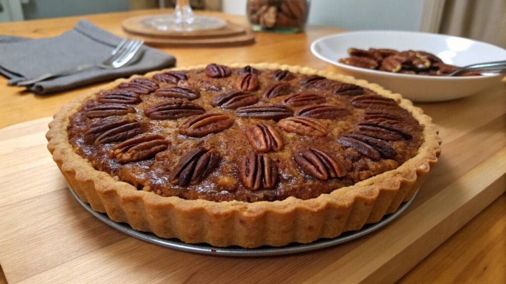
Q: Which sits closer to the camera, the shiny glazed pecan at (139, 148) or the silver fork at (109, 63), in this frame?
1. the silver fork
2. the shiny glazed pecan
A: 2.
Q: Estimate the distance between the camera and the golden baked crust.
1. 0.101 m
2. 0.180 m
3. 0.056 m
4. 0.321 m
A: 4.
Q: How long is the shiny glazed pecan at (139, 148) please?
1. 0.024 m
2. 0.016 m
3. 0.036 m
A: 3.
Q: Report the depth value at the metal tart pan.
1. 0.328 m
2. 0.179 m
A: 1.
